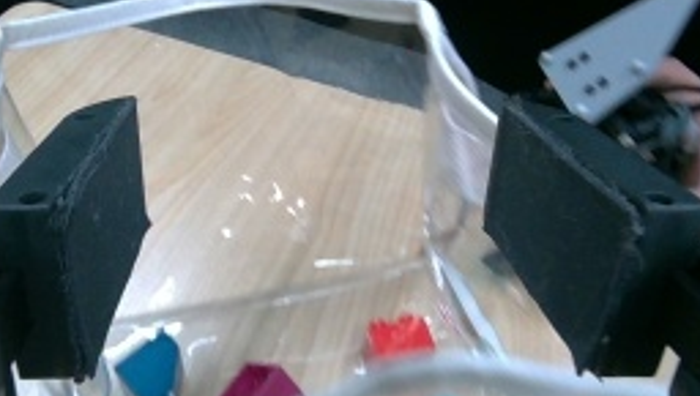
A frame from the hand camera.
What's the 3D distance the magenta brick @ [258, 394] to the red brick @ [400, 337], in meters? approx 0.079 m
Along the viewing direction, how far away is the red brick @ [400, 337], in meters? It's 0.319 m away.
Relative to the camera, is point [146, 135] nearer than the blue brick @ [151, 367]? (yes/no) No
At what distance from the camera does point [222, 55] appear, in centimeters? That's 50.6 cm.
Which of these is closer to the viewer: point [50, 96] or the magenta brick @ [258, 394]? The magenta brick @ [258, 394].
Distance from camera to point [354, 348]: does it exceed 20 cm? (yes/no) Yes
